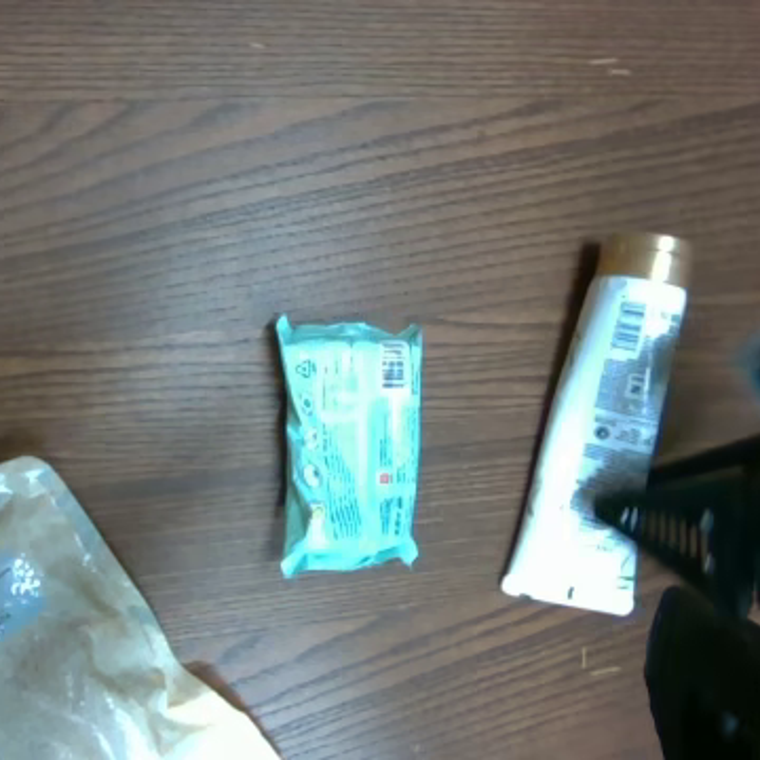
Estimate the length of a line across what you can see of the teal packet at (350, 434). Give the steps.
True size ≈ 12.6 cm
Endpoints: (348, 324), (354, 569)
Size in the image = √((354 - 348)² + (569 - 324)²) = 245 px
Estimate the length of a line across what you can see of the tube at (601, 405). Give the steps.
True size ≈ 21.2 cm
Endpoints: (565, 605), (633, 236)
Size in the image = √((633 - 565)² + (605 - 236)²) = 375 px
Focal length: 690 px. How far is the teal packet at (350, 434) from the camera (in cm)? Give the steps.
Distance from the camera = focal length × true size / size in the image = 690 × 12.6 / 245 = 35.5 cm
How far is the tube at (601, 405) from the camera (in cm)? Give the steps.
Distance from the camera = focal length × true size / size in the image = 690 × 21.2 / 375 = 39.0 cm
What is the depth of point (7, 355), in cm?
33.8
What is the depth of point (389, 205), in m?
0.38
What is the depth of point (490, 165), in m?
0.39
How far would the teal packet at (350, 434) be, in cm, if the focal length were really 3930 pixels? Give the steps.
Distance from the camera = focal length × true size / size in the image = 3930 × 12.6 / 245 = 202.1 cm
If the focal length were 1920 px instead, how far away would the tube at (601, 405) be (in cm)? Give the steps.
Distance from the camera = focal length × true size / size in the image = 1920 × 21.2 / 375 = 108.5 cm
